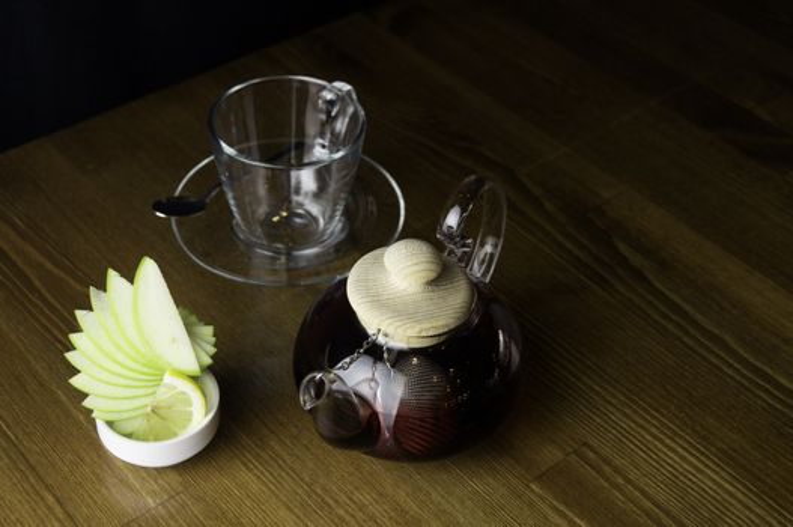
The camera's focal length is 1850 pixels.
will need to grip the glass teapot, how wide is it
A rough figure will do. Say it as you would aloud. five inches
Would the glass cup near (288, 163) make it through a 2 inches-wide passage? Return a boolean. false
Verify: width of the woven teapot lid > 2 inches? Return a boolean. true
In actual size, not how it looks in the picture, is the small white bowl or the glass saucer bigger? the glass saucer
the green apple slice near (161, 319) how wide
A rough figure will do. Say it as you would aloud. one inch
How far is the glass teapot from where the picture was taken? A rough figure will do. Say it as you would aloud. forty inches
